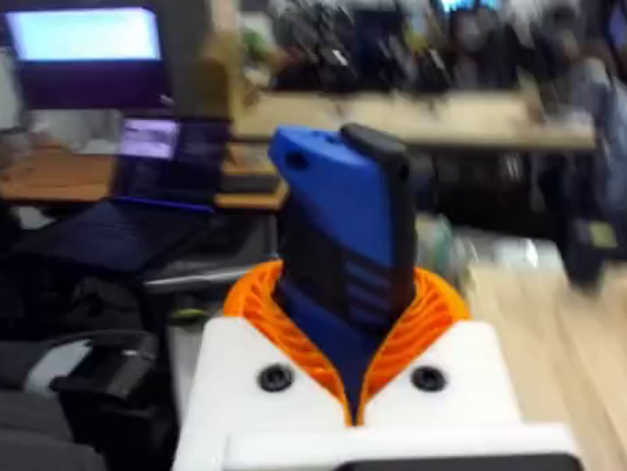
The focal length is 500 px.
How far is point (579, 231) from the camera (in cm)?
82.7
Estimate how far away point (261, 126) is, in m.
2.166
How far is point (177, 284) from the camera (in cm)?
29.7
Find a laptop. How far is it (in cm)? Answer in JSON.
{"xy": [156, 213], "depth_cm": 105.9}
